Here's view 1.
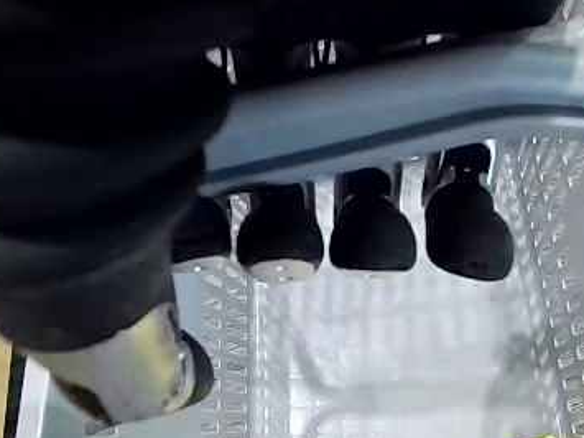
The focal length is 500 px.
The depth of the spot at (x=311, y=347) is 0.361 m.
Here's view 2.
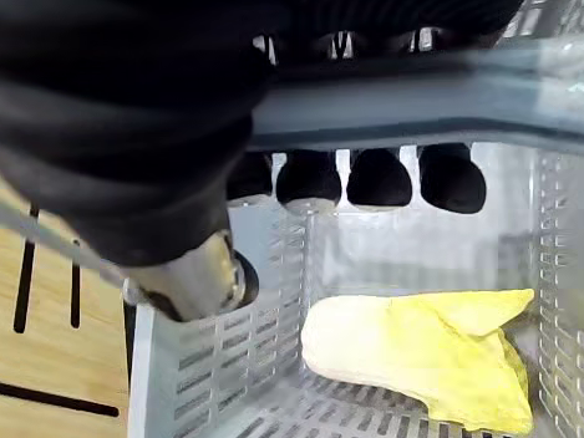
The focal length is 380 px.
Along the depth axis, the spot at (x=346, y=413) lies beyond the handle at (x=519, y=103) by 0.231 m.
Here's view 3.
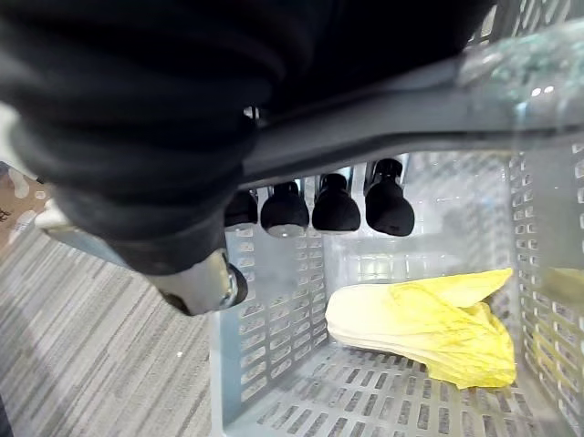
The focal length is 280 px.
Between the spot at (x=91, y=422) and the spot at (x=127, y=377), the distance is 0.192 m.
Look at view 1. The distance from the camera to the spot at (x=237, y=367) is 0.336 m.
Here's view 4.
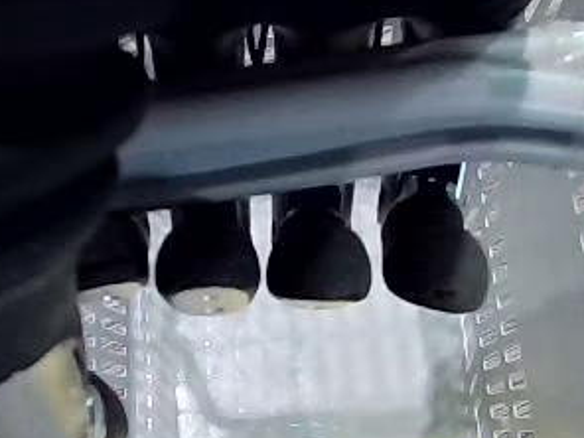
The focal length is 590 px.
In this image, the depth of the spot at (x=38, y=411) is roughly 0.070 m.
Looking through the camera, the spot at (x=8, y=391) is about 0.065 m away.
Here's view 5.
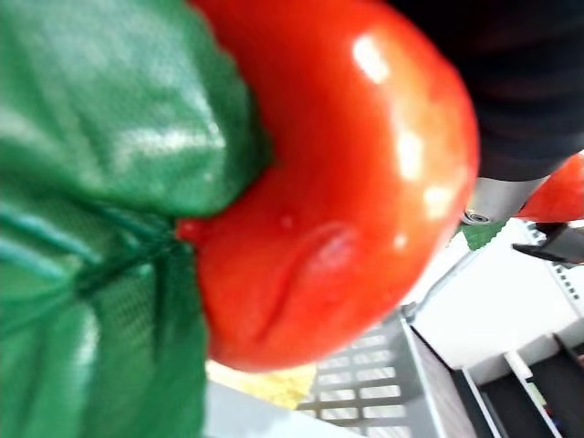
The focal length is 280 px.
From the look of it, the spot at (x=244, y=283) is 0.065 m from the camera.
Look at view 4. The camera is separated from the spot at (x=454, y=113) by 0.070 m.
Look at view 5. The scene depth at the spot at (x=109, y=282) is 0.052 m.
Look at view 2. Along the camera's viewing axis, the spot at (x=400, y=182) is 0.112 m out.
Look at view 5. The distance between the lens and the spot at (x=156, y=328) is 0.056 m.
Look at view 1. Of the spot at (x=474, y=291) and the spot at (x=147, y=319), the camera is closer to the spot at (x=147, y=319).
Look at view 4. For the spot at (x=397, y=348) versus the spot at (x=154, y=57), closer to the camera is the spot at (x=154, y=57).
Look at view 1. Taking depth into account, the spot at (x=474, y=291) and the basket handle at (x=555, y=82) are 0.307 m apart.
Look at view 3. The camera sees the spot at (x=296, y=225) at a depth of 0.119 m.
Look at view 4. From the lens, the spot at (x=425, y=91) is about 0.070 m away.
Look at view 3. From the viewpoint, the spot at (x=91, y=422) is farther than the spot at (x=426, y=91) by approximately 0.782 m.
